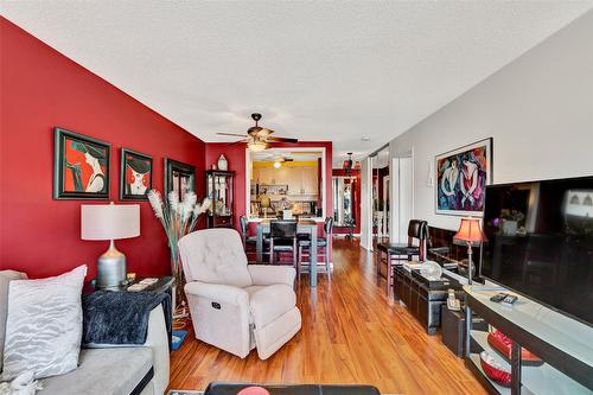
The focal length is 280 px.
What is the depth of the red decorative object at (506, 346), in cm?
178.2
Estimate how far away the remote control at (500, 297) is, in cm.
188.1
